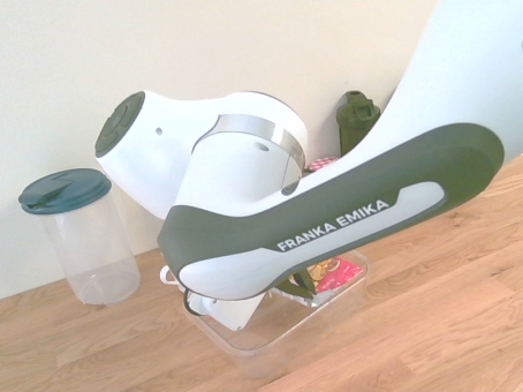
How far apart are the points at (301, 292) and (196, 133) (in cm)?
30.3
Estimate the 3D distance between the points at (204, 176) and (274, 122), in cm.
7.5
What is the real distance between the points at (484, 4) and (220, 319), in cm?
40.2
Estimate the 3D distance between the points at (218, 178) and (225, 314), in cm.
22.3
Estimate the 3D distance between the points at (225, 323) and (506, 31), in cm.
40.8
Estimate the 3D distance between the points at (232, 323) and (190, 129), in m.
0.244
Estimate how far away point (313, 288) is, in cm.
64.1
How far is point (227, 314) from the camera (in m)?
0.521
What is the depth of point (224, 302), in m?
0.512
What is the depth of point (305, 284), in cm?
62.4
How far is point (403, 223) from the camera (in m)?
0.284
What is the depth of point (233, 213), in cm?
31.4
